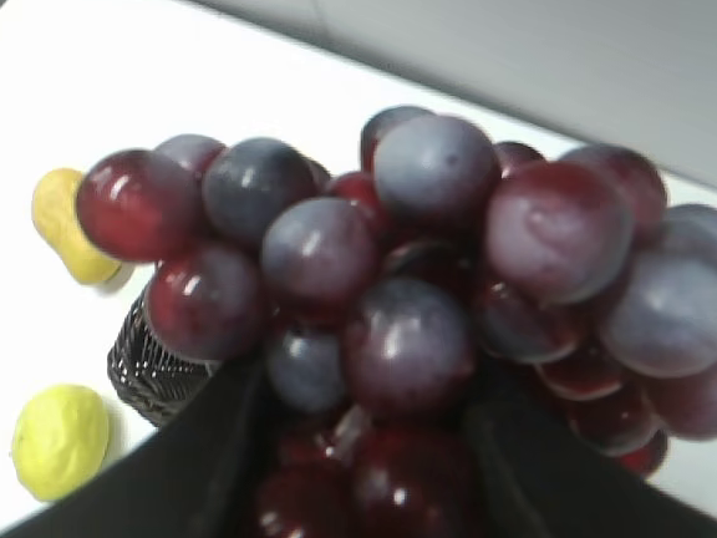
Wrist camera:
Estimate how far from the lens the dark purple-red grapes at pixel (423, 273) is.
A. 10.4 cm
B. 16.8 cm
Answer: A
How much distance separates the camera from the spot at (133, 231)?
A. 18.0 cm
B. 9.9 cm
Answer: B
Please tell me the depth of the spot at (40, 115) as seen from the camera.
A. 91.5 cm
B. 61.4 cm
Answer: B
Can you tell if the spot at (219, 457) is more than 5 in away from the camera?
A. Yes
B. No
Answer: B
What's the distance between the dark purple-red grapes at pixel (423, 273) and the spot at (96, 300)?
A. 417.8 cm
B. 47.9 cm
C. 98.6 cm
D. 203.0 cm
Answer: B
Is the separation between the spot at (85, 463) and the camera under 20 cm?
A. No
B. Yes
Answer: A
